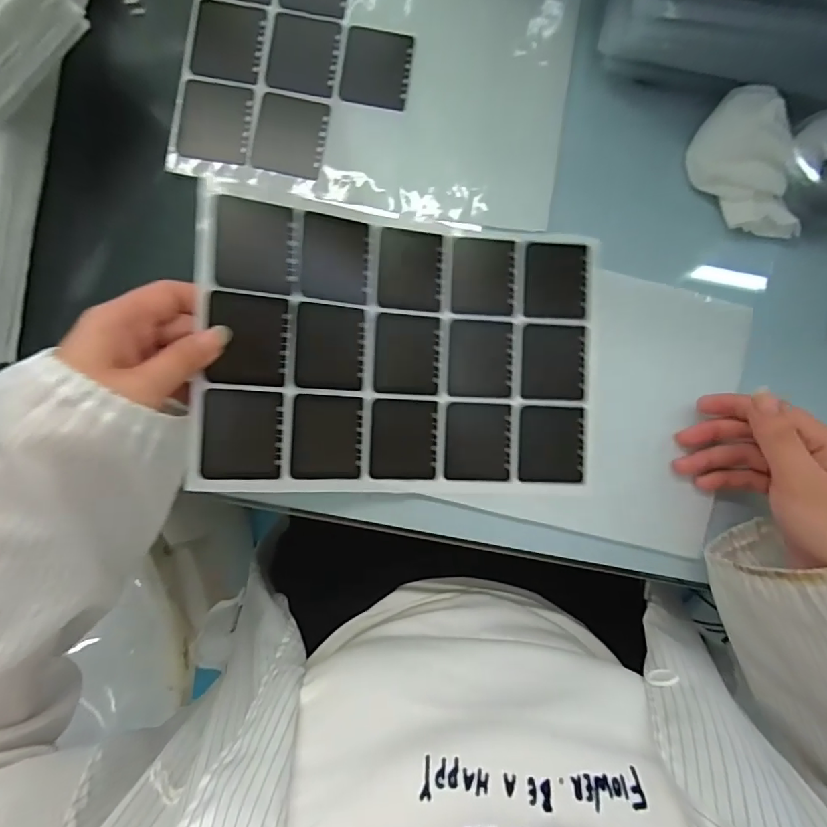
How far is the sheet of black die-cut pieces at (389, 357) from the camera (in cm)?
32.7
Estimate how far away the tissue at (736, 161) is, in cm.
34.9
